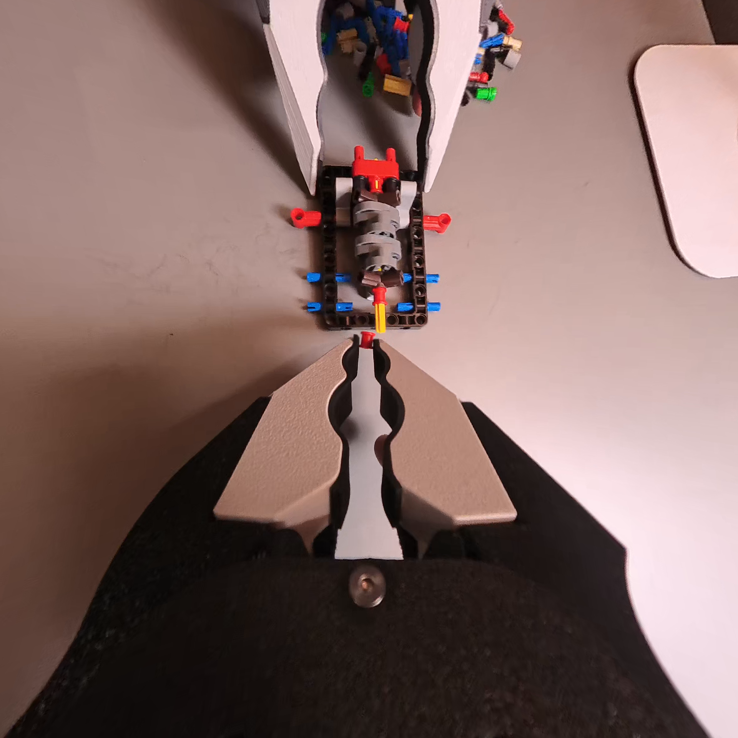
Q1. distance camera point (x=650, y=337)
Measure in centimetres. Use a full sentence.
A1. Point (x=650, y=337) appears at a camera distance of 19.4 cm.

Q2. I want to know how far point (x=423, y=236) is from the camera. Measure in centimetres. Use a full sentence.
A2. Point (x=423, y=236) is at a depth of 16.9 cm.

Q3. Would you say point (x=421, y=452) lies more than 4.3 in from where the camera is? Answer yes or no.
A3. no

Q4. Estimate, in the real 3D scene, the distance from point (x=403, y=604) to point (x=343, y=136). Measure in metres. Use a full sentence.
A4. Measured in 3D, the distance from point (x=403, y=604) to point (x=343, y=136) is 0.219 m.

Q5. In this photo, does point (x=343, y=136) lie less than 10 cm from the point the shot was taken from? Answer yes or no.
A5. no

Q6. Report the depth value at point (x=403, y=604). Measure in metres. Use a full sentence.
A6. In this image, the depth of point (x=403, y=604) is roughly 0.047 m.

